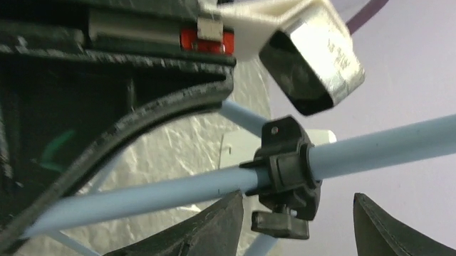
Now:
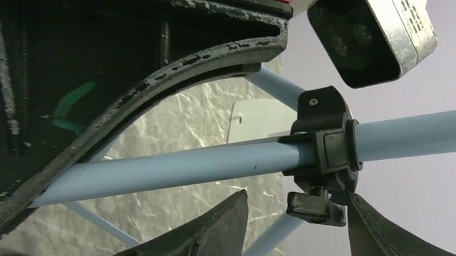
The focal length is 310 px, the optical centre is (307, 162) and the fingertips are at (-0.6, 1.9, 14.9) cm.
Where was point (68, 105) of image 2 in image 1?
[53, 150]
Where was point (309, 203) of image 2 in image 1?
[271, 220]
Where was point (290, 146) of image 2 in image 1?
[249, 170]
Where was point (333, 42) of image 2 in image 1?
[283, 80]
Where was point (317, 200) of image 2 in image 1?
[279, 217]
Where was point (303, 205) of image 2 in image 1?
[266, 222]
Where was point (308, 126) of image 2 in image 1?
[269, 152]
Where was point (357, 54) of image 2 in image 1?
[308, 87]
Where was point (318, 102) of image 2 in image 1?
[278, 130]
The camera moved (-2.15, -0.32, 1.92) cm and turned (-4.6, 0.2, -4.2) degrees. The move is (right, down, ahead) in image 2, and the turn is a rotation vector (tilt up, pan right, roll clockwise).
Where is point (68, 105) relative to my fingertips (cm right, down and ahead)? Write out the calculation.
Match in image 1: (53, 150)
Lens distortion: small
Without the rotation = (53, 150) rotated by (4.6, -0.2, 4.2) degrees = (51, 106)
Shift in x = 51 - 68 = -17 px
Pixels from centre = 51 - 307 = -256 px
Depth = (focal length * move right - pixels from centre * move ahead) / shift = (310 * (-2.15) - (-256) * 1.92) / (-17) = (-666.5 - (-491.52)) / (-17) = -174.98 / (-17) = 10.3 cm
Right of the camera = (x - centre x) * depth / focal length = (68 - 307) * 10.3 / 310 = -7.9 cm
Down from the camera = (y - centre y) * depth / focal length = (105 - 162) * 10.3 / 310 = -1.9 cm
Offset = (right, down, depth) - fingertips = (-7.9, -1.9, 10.3) - (-0.6, 1.9, 14.9) = (-7.3, -3.8, -4.6) cm
Is that point where the fingertips would close? no
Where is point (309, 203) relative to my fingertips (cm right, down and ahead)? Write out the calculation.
Match in image 1: (271, 220)
Lens distortion: small
Without the rotation = (271, 220) rotated by (4.6, -0.2, 4.2) degrees = (267, 192)
Shift in x = 267 - 309 = -42 px
Pixels from centre = 267 - 307 = -40 px
Depth = (focal length * move right - pixels from centre * move ahead) / shift = (310 * (-2.15) - (-40) * 1.92) / (-42) = (-666.5 - (-76.8)) / (-42) = -589.7 / (-42) = 14.0 cm
Right of the camera = (x - centre x) * depth / focal length = (309 - 307) * 14.0 / 310 = 0.1 cm
Down from the camera = (y - centre y) * depth / focal length = (203 - 162) * 14.0 / 310 = 1.9 cm
Offset = (right, down, depth) - fingertips = (0.1, 1.9, 14.0) - (-0.6, 1.9, 14.9) = (0.7, 0.0, -0.9) cm
Is that point where the fingertips would close? yes
